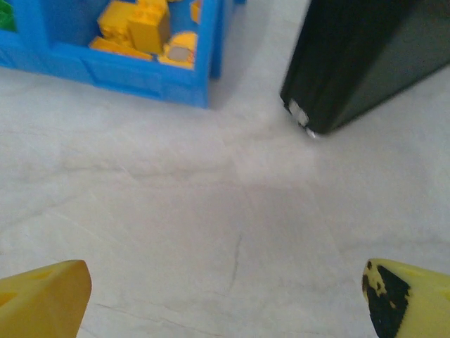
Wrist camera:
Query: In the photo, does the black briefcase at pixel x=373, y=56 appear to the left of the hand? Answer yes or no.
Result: no
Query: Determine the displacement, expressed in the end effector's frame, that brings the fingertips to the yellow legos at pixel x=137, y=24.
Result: left by 8.8 centimeters, up by 8.1 centimeters, forward by 24.7 centimeters
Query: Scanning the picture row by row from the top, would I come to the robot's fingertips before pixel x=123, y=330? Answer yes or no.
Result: yes
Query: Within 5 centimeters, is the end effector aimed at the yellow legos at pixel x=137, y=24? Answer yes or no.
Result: no
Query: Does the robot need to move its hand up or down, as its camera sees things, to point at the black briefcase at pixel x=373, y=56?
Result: up
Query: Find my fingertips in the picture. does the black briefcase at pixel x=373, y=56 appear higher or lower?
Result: higher
